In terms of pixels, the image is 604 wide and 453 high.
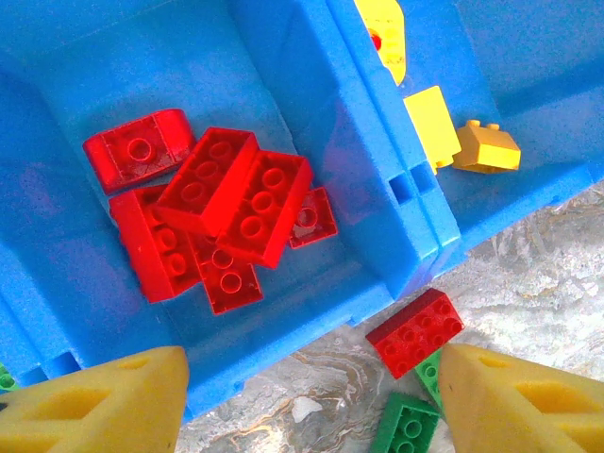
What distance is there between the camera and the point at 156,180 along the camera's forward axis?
0.755ft

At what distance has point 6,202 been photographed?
0.135 meters

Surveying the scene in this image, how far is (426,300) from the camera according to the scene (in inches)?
10.51

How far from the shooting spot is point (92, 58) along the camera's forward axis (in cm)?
22.4

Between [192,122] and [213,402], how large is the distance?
168 mm

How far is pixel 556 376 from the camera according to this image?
0.231 feet

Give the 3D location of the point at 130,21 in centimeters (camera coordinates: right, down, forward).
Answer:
(-10.8, -12.7, 22.6)

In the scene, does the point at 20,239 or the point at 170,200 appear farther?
the point at 170,200

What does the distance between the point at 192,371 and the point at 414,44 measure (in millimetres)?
263

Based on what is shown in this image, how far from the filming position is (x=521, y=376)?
0.232 feet

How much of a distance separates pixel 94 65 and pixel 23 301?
16.1 centimetres

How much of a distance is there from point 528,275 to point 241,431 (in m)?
0.251

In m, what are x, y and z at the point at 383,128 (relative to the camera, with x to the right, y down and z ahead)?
(0.031, -0.039, 0.148)

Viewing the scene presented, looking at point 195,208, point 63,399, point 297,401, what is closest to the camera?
point 63,399

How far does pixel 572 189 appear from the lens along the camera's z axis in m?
0.233

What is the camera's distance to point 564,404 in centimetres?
6.8

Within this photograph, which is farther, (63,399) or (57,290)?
(57,290)

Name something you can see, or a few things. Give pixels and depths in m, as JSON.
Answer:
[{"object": "blue bin", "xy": [283, 331], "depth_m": 0.210}]
